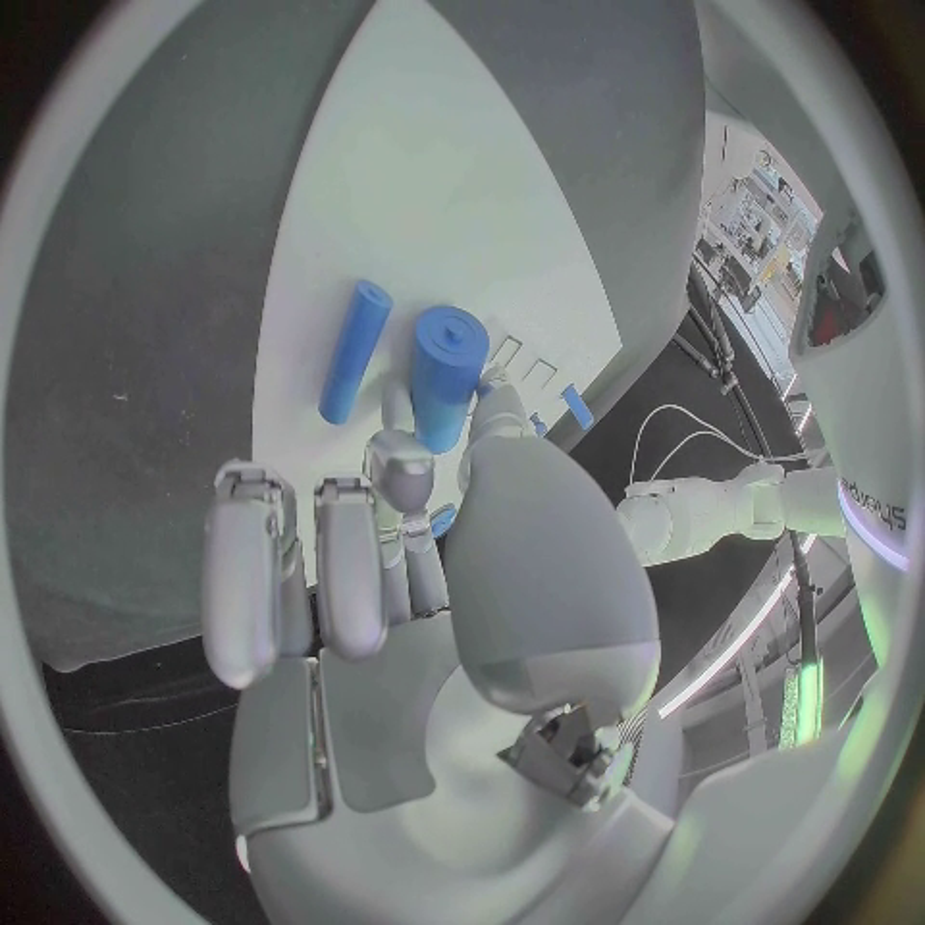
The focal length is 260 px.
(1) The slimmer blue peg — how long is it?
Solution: 50 mm
